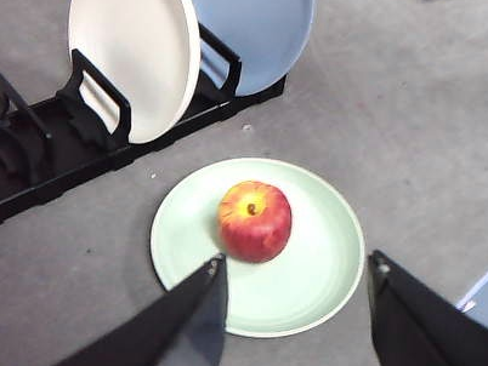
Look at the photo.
The vertical direction in the picture that takes the green plate seen at [316, 292] to the apple is up.
Horizontally, the gripper falls on this side of the green plate seen at [316, 292] in the photo: left
Increasing the gripper's distance from the apple requires a lateral move to the right.
